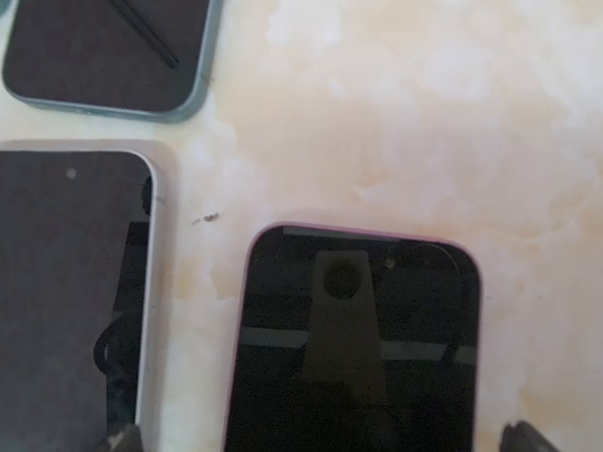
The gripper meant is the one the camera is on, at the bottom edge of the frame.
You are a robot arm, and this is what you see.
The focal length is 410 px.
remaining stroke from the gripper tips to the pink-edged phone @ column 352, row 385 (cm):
2.5
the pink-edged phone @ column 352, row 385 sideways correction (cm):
1.1 right
